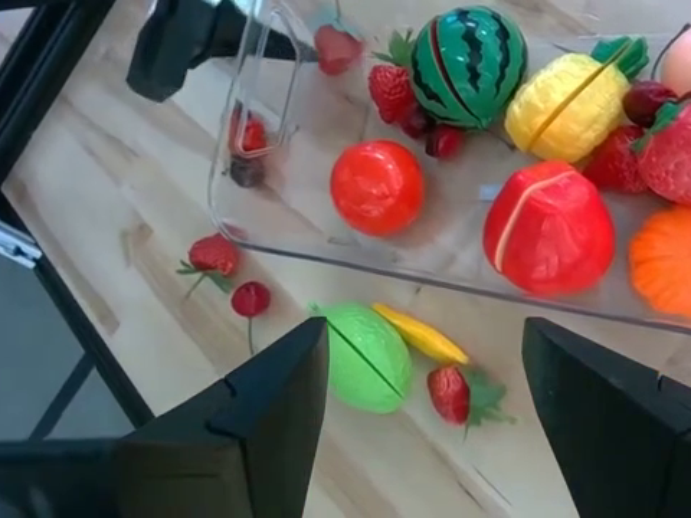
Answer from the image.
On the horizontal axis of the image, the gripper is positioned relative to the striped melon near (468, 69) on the left.
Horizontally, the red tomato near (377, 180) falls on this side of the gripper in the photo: left
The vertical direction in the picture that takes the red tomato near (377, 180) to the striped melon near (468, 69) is up.
